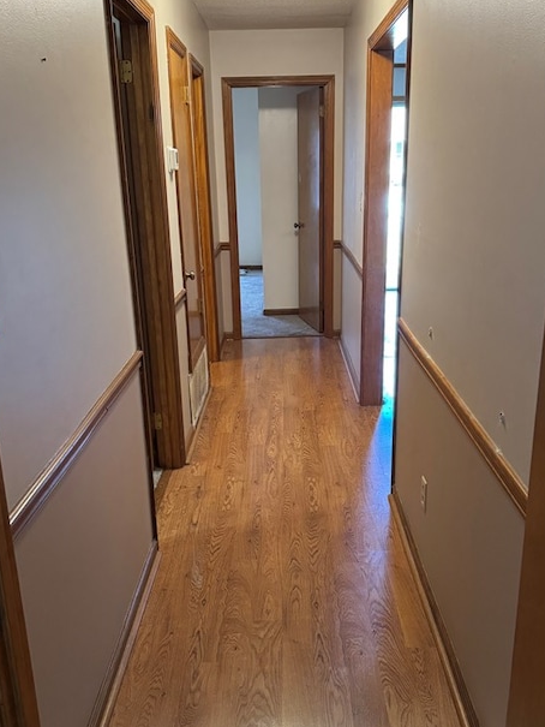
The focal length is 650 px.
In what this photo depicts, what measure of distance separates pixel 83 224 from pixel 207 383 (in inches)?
106

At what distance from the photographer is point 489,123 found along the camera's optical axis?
5.03ft

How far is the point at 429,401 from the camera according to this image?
87.9 inches

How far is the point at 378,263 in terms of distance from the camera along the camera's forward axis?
3852mm

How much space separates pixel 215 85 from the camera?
5.16 meters

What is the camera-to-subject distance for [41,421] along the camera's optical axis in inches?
56.2

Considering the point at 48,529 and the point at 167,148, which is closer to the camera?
the point at 48,529

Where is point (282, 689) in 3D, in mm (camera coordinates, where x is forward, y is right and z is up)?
(1904, 30, -970)

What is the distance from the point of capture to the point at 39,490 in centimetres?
138

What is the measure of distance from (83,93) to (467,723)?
2.01 meters

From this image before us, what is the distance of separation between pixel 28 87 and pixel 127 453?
1183 millimetres

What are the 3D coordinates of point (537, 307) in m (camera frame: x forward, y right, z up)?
(1.25, 0.51, 0.11)

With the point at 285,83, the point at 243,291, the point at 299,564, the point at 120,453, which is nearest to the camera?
the point at 120,453

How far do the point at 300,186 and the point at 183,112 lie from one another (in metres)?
2.58

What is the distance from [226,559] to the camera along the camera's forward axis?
2578mm

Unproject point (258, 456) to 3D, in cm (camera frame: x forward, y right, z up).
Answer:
(349, -7, -50)

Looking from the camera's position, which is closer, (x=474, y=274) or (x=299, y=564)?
(x=474, y=274)

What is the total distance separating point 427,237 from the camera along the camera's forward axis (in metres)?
2.22

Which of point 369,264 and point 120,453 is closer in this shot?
point 120,453

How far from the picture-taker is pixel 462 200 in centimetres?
178

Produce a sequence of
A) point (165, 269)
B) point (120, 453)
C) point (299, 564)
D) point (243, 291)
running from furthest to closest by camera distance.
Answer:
point (243, 291) > point (165, 269) > point (299, 564) > point (120, 453)

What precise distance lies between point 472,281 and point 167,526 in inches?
69.7

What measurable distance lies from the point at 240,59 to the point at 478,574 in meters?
4.58
